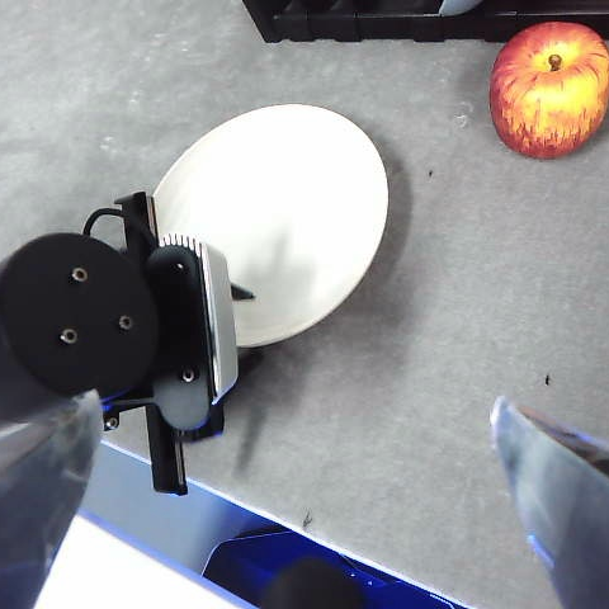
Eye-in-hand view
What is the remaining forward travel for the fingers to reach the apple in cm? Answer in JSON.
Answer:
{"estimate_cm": 24}
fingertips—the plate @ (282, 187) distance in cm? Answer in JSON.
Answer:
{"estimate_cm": 35}
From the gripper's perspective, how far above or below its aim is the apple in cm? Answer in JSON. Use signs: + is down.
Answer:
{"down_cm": -8}
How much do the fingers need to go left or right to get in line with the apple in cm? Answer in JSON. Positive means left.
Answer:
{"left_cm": -15}
